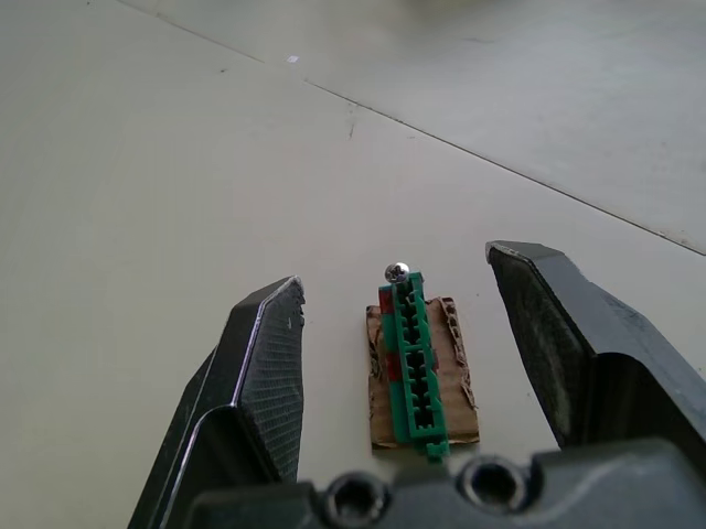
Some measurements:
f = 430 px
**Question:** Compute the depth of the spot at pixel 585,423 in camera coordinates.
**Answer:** Looks like 2.5 inches.

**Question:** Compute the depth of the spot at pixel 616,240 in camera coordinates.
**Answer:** Looks like 5.9 inches.

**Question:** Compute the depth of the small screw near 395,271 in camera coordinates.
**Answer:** Looks like 5.1 inches.

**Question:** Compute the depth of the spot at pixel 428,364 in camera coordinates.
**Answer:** Looks like 4.6 inches.

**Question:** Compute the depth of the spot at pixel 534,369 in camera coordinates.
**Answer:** Looks like 3.2 inches.

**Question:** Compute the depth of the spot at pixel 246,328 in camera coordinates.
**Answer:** Looks like 2.9 inches.

